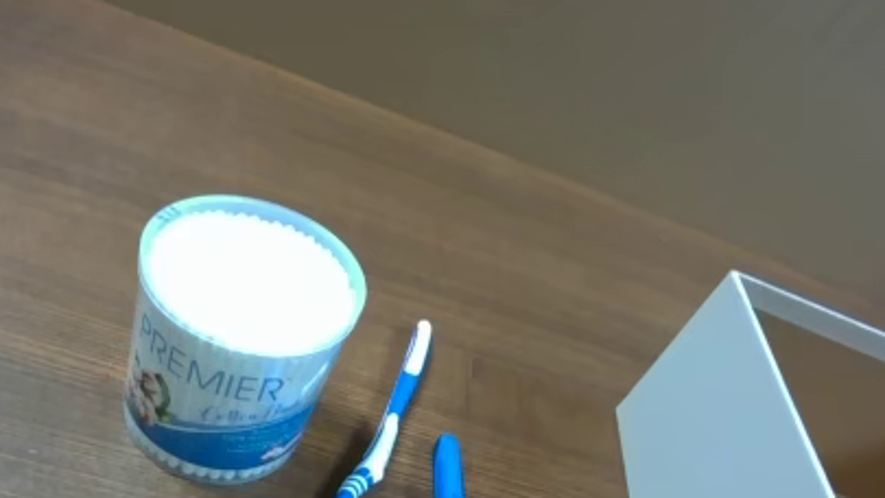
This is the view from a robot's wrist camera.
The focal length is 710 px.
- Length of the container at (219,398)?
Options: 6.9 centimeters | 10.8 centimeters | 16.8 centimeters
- 10.8 centimeters
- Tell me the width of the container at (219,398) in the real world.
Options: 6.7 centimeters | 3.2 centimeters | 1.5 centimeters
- 6.7 centimeters
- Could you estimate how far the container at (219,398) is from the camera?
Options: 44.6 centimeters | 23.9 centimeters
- 23.9 centimeters
